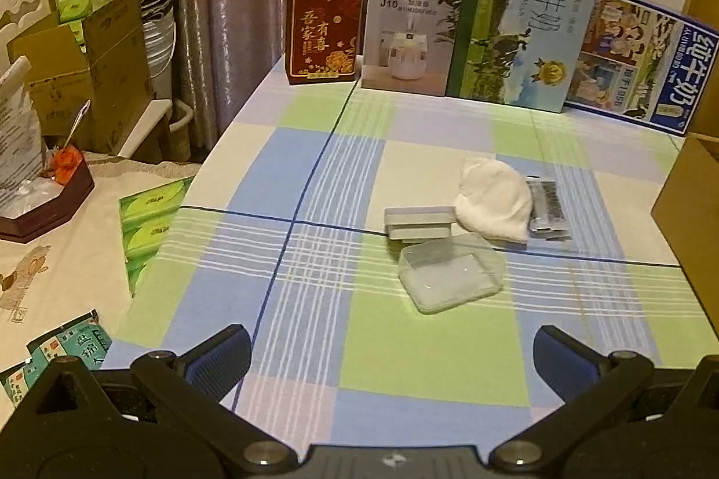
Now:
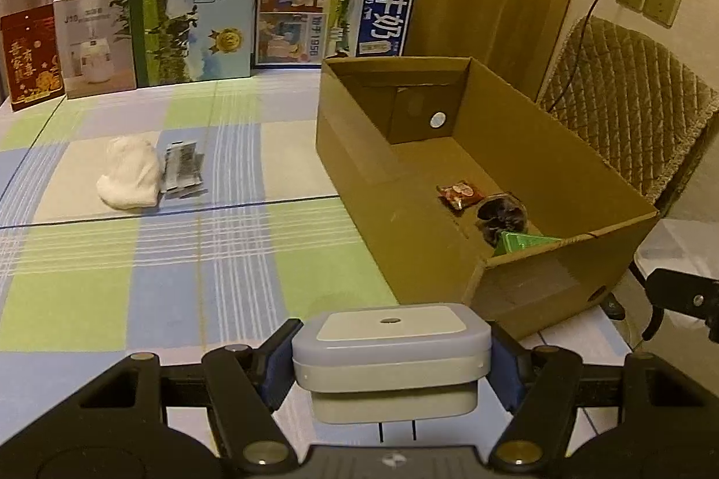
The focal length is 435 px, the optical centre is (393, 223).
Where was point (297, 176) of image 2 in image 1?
[643, 238]
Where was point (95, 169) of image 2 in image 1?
[431, 182]
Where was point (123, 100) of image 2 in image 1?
[433, 106]
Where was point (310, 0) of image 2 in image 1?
[627, 51]
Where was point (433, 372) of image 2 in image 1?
out of view
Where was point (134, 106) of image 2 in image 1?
[454, 117]
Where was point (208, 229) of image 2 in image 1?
[581, 280]
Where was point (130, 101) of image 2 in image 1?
[443, 109]
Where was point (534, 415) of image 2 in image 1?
on the gripper
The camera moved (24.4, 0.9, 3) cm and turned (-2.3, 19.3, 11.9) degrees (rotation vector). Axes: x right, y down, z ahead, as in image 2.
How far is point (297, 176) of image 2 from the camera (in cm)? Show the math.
Same point in image 1: (643, 238)
Lens distortion: too large to triangulate
Depth by eye ≈ 50.9 cm
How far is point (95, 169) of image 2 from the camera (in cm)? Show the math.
Same point in image 1: (431, 182)
Lens distortion: too large to triangulate
Depth by eye ≈ 45.2 cm
